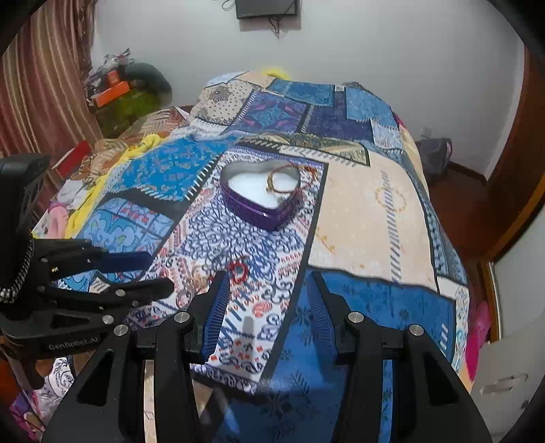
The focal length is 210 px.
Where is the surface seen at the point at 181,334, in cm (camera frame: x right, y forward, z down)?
(-3.2, 6.8, 4.2)

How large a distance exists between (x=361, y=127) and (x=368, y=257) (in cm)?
51.0

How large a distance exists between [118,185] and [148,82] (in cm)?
153.4

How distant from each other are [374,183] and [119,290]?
34.3cm

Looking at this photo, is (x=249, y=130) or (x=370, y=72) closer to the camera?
(x=249, y=130)

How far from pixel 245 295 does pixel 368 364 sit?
0.138 metres

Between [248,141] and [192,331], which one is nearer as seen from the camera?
[192,331]

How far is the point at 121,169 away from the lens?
38.4 centimetres

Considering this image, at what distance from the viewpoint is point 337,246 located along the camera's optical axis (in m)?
0.220

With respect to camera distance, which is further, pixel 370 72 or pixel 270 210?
pixel 370 72

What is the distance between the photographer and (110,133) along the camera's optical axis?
4.312 ft

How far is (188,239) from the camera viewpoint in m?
0.224

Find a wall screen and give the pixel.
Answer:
(267, 8)

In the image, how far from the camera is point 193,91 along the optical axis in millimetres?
1405

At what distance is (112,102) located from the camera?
1.054 metres

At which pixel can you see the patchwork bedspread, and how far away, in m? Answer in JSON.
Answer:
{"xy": [368, 191], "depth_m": 0.283}

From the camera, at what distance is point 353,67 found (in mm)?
1014

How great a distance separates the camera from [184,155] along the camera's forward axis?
362 mm

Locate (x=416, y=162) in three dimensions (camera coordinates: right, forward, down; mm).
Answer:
(460, 499, -191)

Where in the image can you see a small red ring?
[238, 269]
